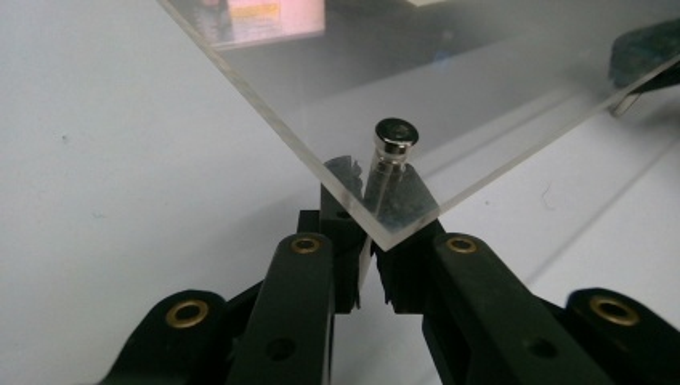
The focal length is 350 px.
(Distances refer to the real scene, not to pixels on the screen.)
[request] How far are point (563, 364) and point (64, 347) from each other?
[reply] about 0.112 m
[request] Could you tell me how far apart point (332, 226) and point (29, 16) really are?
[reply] about 0.168 m
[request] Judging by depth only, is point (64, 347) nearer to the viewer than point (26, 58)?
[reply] yes
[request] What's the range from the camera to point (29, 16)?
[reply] about 0.147 m
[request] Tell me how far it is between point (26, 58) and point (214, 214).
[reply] about 0.101 m
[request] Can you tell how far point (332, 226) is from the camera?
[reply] about 0.079 m
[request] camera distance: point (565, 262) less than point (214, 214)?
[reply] no
